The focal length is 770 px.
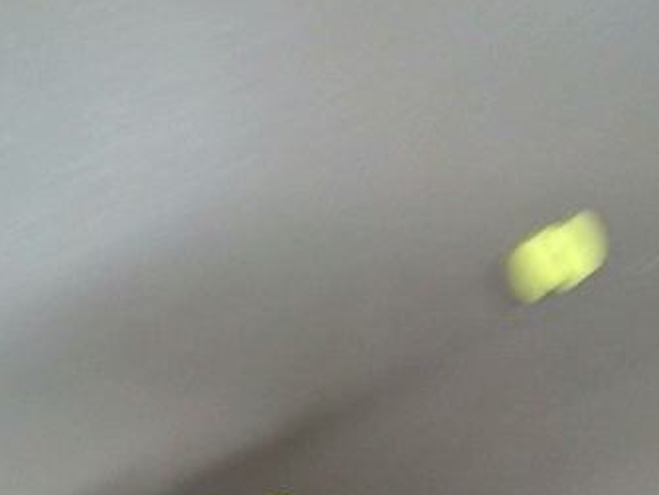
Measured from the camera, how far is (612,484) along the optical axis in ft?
0.844

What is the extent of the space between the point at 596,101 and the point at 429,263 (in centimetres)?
7.6

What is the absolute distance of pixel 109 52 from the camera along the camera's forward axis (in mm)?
220

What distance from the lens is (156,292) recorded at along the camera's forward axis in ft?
0.732

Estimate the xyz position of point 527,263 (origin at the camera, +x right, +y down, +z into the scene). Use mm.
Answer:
(62, 5, 246)

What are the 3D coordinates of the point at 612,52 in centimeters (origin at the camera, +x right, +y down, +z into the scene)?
(9.0, -6.2, 25.6)

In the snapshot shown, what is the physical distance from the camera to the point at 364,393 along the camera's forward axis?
238 mm

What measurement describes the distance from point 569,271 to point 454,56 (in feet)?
0.249

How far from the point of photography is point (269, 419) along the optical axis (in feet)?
0.758

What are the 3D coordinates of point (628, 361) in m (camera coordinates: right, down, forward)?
(0.099, 0.039, 0.258)

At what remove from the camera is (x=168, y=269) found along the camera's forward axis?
0.224m

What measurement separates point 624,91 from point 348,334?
0.120 meters

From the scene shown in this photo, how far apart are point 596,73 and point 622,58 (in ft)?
0.034

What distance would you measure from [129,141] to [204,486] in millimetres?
106

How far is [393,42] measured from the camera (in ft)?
0.784

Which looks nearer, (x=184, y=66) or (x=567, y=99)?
(x=184, y=66)

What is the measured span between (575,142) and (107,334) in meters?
0.159

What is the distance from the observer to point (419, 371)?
9.52 inches

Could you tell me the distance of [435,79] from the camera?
242 millimetres

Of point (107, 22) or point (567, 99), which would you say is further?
point (567, 99)

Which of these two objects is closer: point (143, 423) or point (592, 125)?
point (143, 423)
